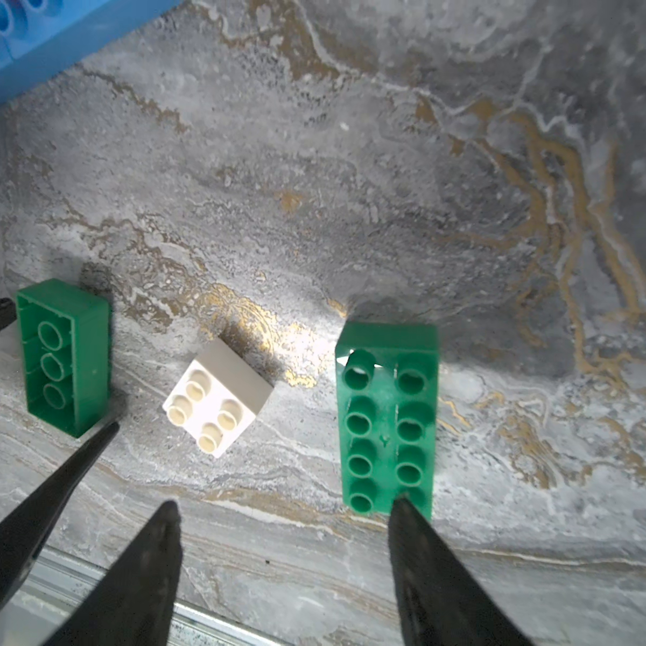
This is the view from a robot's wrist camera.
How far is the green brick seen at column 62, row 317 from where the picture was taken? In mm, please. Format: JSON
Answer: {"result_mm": 164}
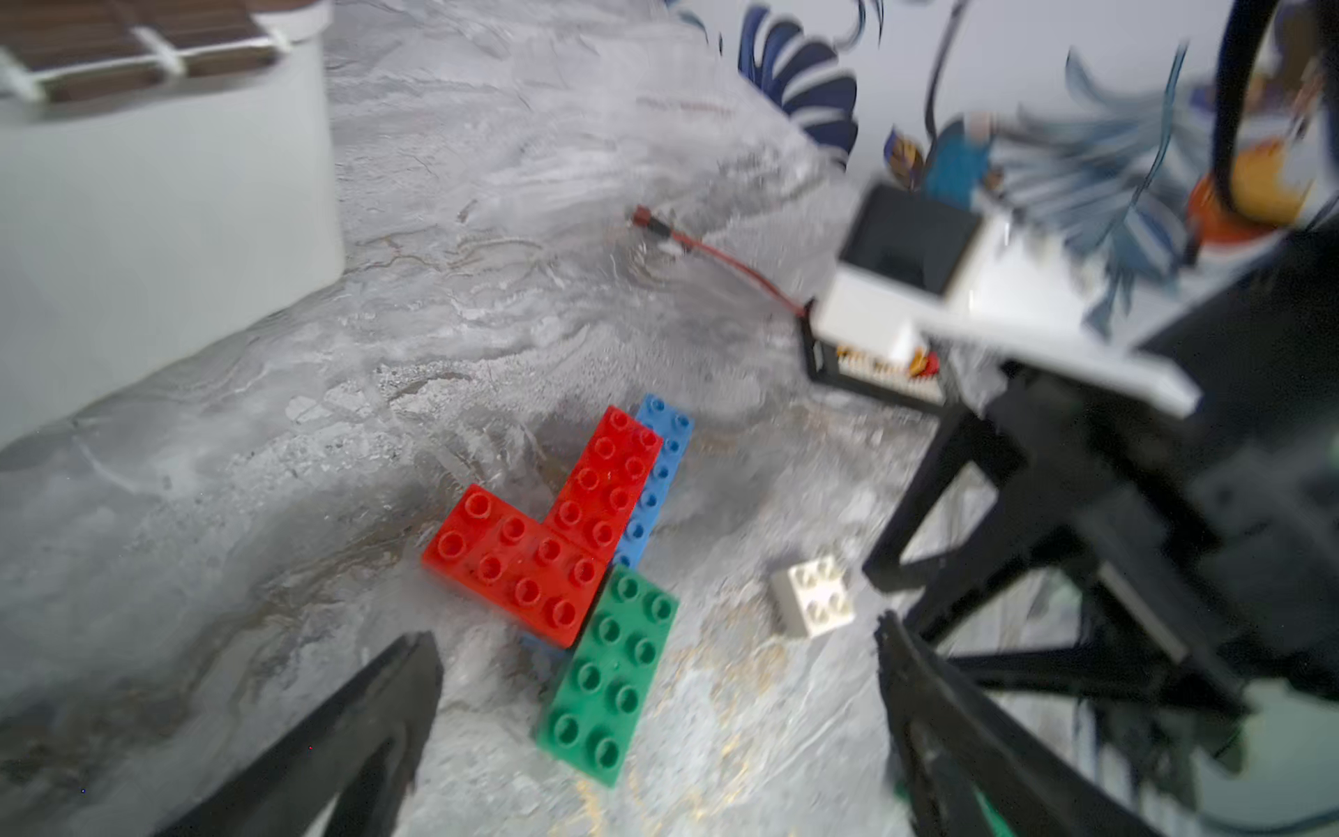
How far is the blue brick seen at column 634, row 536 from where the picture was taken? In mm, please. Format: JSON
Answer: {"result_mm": 215}
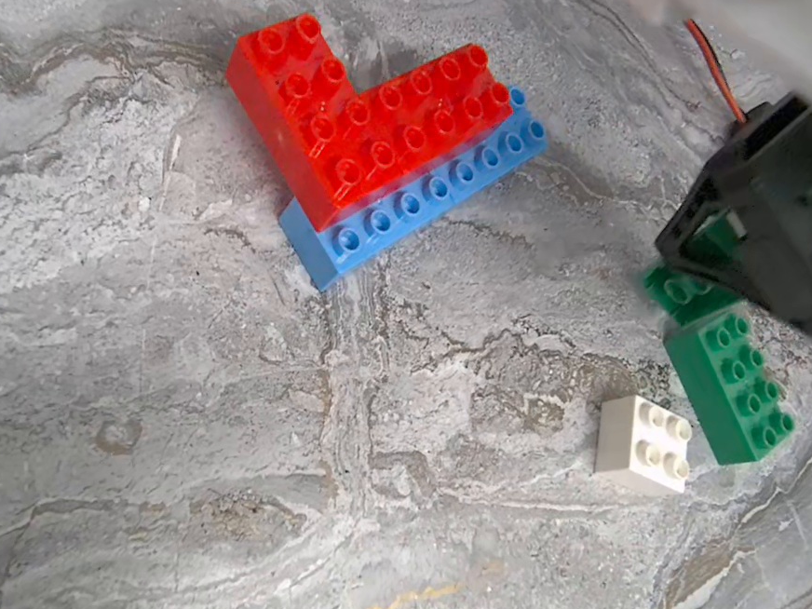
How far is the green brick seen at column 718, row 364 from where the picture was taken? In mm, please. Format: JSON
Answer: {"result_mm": 295}
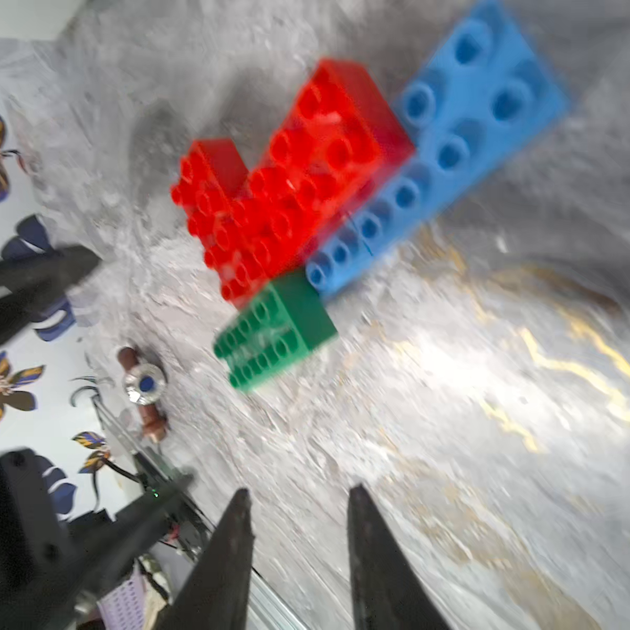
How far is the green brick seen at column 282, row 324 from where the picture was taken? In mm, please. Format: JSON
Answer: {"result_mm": 141}
